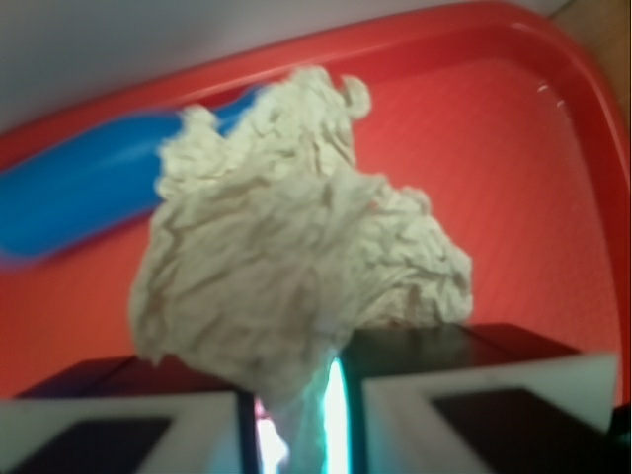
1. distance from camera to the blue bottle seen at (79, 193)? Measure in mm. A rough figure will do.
About 108 mm from the camera.
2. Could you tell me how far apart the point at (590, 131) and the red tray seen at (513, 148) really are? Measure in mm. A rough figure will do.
approx 36 mm
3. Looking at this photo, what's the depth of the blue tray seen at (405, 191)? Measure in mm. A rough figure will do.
I can't answer that: there isn't a blue tray in the photo.
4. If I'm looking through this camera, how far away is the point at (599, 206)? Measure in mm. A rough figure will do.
Looks like 134 mm.
